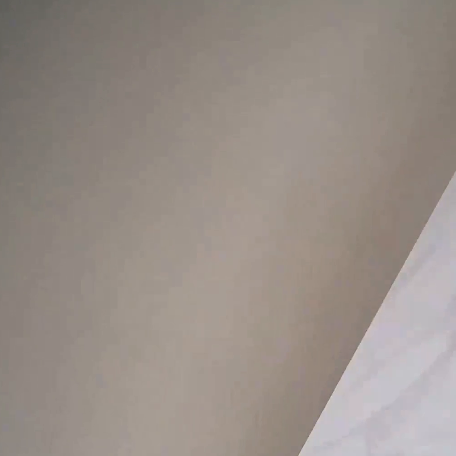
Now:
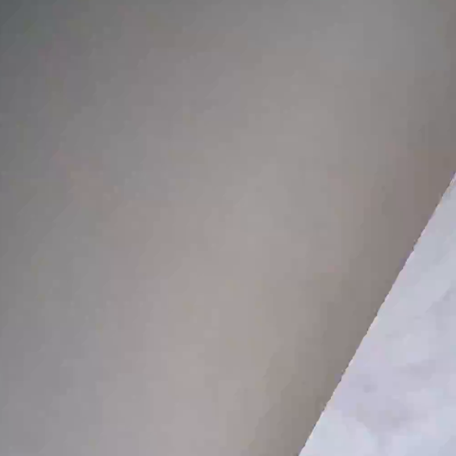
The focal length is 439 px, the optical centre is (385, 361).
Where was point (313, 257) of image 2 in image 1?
[260, 353]
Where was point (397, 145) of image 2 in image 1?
[342, 247]
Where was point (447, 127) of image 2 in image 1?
[390, 229]
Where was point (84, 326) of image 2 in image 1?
[31, 418]
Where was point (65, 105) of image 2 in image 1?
[15, 202]
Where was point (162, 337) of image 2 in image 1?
[108, 430]
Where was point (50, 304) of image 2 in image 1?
out of view
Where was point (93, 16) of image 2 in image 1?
[43, 113]
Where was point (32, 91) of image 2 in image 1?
out of view
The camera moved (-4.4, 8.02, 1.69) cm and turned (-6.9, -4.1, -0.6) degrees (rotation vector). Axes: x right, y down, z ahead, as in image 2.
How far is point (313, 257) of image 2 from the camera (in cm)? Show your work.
Match in image 1: (260, 353)
Lens distortion: small
With the camera's turn undone = (260, 353) rotated by (6.9, 4.1, 0.6) degrees = (293, 299)
Shift in y = 299 - 257 = 42 px
Pixels from centre = 299 - 361 = -62 px
Depth = (focal length * move down - pixels from centre * move ahead) / shift = (439 * 8.02 - (-62) * 1.69) / 42 = (3520.78 - (-104.78)) / 42 = 3625.56 / 42 = 86.3 cm
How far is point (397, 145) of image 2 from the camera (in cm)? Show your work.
Match in image 1: (342, 247)
Lens distortion: too large to triangulate
Depth by eye ~ 80.3 cm
